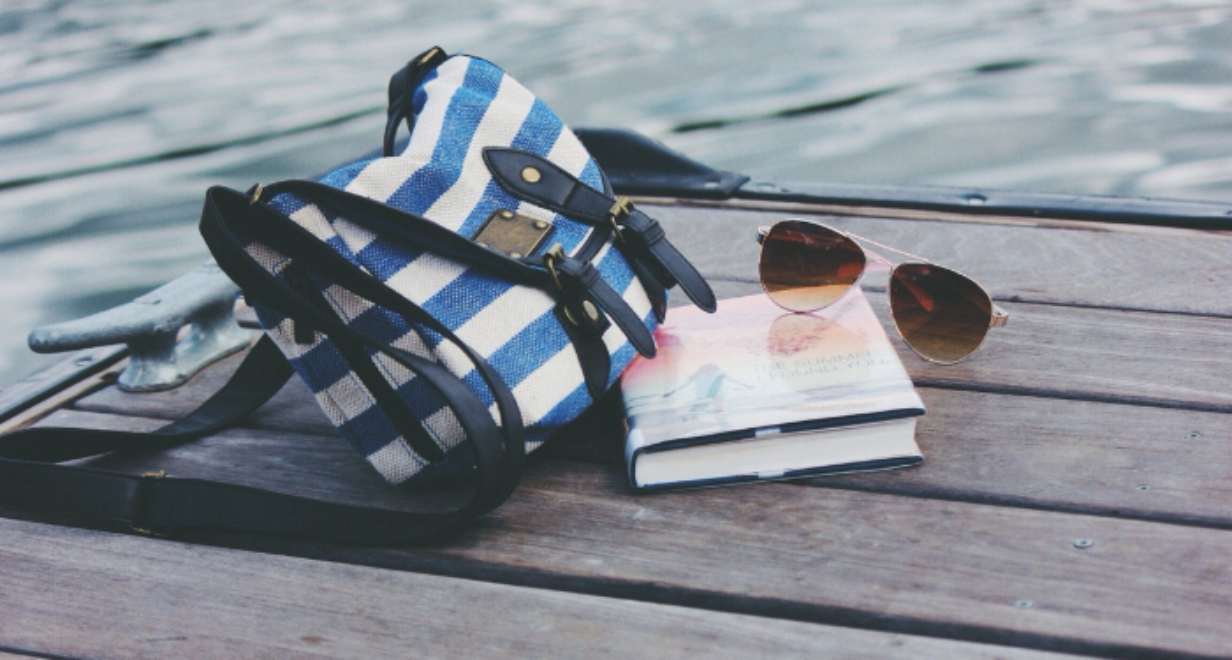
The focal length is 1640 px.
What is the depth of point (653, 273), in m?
0.924
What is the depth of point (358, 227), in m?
0.820
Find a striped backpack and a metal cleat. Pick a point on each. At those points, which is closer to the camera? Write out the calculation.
Striped backpack: pixel (451, 287), depth ≈ 82.8 cm
Metal cleat: pixel (161, 330), depth ≈ 99.0 cm
Compare the depths: 82.8 < 99.0
Closer: striped backpack
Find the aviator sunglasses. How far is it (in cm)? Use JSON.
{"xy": [912, 287], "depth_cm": 94.1}
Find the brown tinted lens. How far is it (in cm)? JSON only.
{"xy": [808, 264], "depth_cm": 94.3}
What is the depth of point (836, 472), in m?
0.836
